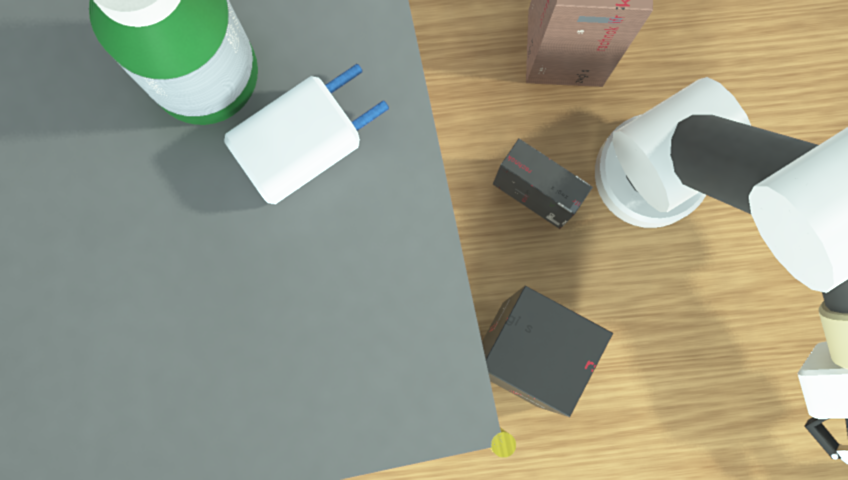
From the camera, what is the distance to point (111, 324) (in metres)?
0.407

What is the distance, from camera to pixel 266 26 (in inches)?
16.70

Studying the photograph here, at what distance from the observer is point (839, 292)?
28.38 inches

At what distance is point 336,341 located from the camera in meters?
0.407

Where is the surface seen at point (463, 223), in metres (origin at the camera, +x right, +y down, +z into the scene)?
(0.037, -0.015, 0.923)

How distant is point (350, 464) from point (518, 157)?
1.570 ft

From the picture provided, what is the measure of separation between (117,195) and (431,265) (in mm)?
134

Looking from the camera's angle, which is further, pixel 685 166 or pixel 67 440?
pixel 685 166

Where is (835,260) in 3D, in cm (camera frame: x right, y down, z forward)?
(23.9, 1.2, 57.9)

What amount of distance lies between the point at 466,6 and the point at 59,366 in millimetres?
638

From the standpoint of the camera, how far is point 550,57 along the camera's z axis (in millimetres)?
860

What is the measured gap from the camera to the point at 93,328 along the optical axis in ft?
1.336

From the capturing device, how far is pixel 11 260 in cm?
41.1

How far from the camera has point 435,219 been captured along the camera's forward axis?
16.30 inches

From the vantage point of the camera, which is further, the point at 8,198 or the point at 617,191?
the point at 617,191

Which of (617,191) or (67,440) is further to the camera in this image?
(617,191)

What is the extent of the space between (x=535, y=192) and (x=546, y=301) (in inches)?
6.09
